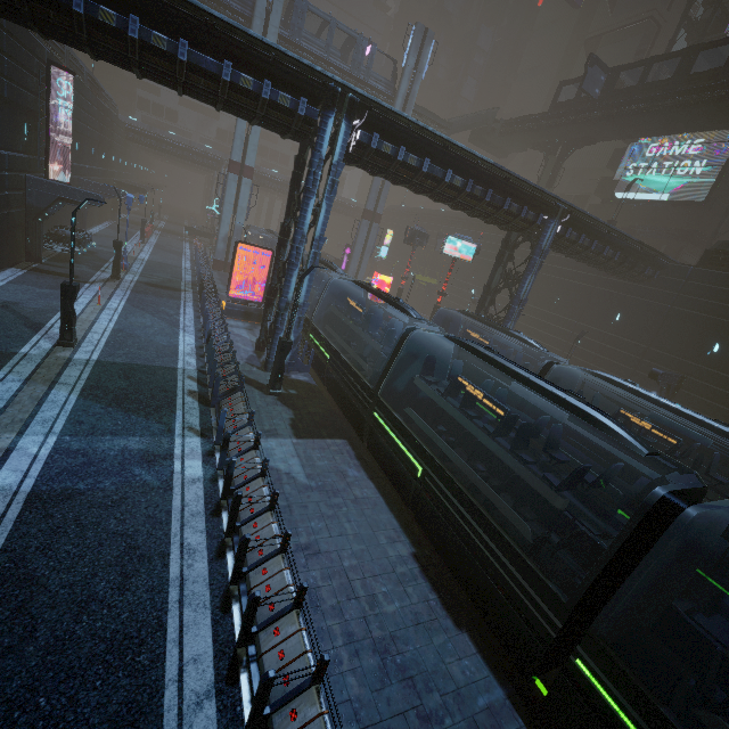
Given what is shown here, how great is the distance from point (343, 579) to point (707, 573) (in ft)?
32.7

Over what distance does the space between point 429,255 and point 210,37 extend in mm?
43157

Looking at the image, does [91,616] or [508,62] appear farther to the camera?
[508,62]

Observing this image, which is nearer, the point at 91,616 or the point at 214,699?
the point at 214,699

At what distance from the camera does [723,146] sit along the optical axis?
108 ft

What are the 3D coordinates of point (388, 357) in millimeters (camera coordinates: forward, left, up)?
(12992, -873, 264)

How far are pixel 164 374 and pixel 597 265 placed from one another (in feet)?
89.2

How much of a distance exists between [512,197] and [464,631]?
19181mm

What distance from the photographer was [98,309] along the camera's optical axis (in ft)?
60.7

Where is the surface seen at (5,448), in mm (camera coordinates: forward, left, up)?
(8844, 8719, -2031)

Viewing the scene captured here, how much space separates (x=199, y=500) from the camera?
913 centimetres

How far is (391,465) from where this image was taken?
12.0 meters

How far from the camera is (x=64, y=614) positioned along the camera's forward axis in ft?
20.0

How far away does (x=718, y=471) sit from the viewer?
23.2m

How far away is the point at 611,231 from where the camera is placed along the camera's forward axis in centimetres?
2266

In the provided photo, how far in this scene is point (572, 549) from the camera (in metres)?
9.10

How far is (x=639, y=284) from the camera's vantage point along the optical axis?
92.7ft

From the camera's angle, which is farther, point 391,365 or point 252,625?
point 391,365

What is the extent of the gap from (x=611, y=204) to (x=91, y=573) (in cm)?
5238

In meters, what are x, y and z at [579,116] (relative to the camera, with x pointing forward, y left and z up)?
(34.88, -20.54, 23.70)

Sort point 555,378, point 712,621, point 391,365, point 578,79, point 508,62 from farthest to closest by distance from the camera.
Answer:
point 508,62, point 578,79, point 555,378, point 391,365, point 712,621

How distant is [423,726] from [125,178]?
70.4 meters

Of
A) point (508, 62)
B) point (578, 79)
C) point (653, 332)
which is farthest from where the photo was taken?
point (508, 62)
